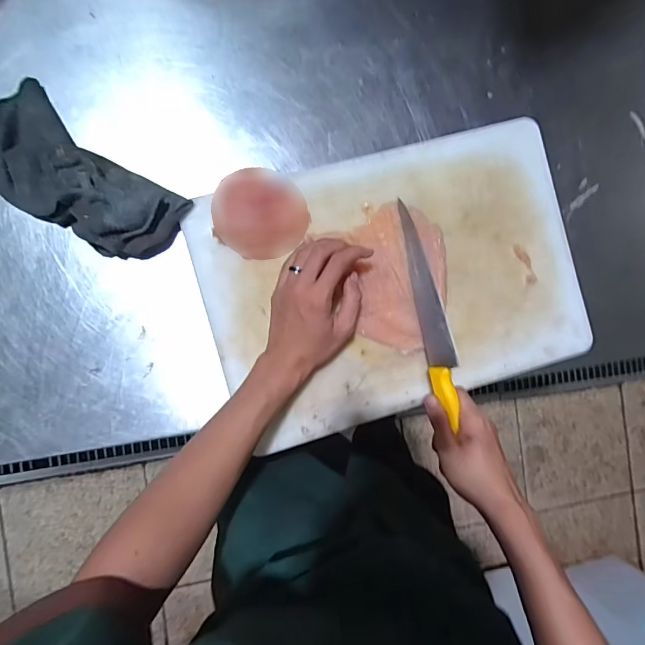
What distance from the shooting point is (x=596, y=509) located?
148.2 centimetres

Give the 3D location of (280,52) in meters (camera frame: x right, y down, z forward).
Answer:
(-0.048, -0.312, 0.488)

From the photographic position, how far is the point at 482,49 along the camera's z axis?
519mm

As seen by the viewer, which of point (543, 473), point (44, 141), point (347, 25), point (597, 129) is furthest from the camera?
point (543, 473)

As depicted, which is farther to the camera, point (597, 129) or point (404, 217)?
point (597, 129)

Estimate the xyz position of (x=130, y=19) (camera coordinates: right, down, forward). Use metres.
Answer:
(-0.210, -0.332, 0.462)

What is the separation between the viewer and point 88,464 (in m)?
1.243

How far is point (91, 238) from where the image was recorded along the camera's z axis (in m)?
0.436

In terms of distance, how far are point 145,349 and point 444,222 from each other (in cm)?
37.5

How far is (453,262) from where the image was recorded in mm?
506

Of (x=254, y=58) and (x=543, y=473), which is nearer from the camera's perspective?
(x=254, y=58)

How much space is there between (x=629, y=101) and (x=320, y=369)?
526 mm

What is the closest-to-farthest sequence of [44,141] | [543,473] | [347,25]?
[44,141] < [347,25] < [543,473]

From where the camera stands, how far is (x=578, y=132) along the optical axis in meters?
0.544

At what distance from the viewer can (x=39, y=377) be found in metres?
0.457

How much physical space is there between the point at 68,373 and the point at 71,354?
0.020m

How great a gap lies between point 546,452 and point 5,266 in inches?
61.83

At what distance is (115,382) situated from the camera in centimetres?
46.7

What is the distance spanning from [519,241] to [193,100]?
1.368ft

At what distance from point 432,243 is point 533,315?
15.8 cm

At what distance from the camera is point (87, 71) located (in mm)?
459

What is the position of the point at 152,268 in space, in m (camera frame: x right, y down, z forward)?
(-0.194, -0.061, 0.481)

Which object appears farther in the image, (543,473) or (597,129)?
(543,473)
